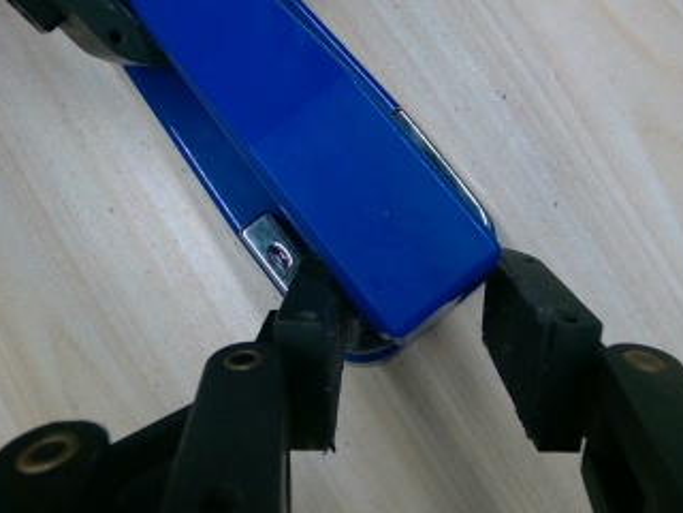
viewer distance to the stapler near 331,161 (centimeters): 7.3
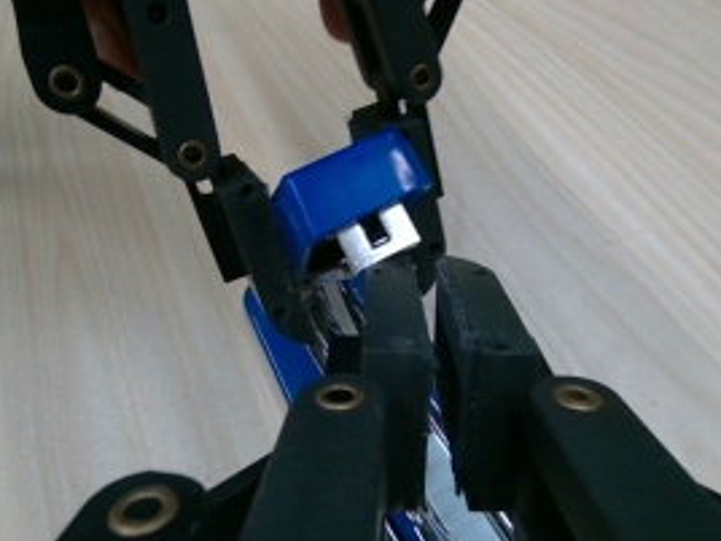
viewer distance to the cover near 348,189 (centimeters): 9.5
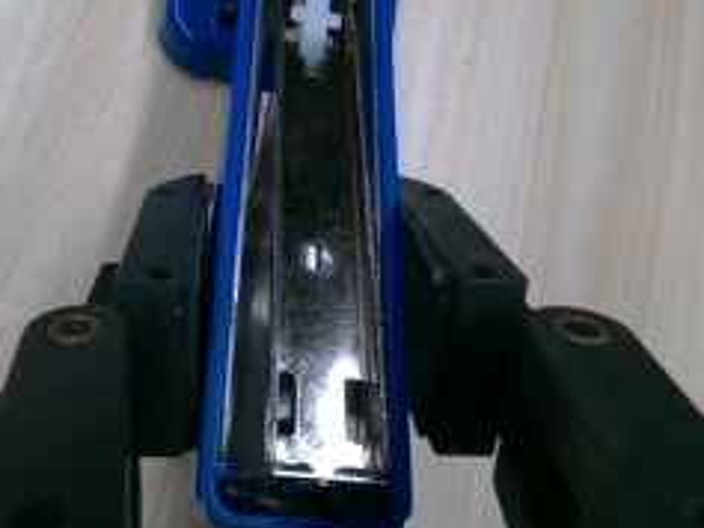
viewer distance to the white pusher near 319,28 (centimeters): 9.4
